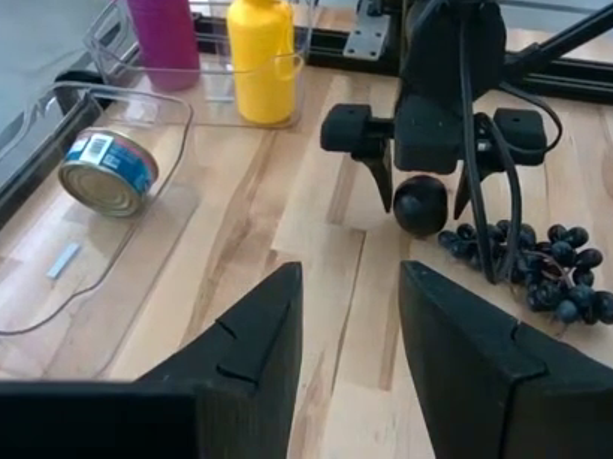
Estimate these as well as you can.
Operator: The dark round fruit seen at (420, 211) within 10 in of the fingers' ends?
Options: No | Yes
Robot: No
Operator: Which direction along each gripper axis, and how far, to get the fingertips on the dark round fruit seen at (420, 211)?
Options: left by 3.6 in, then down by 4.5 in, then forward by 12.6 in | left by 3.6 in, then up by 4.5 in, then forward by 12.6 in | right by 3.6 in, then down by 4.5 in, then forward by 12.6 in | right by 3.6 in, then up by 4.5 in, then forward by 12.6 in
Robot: right by 3.6 in, then down by 4.5 in, then forward by 12.6 in
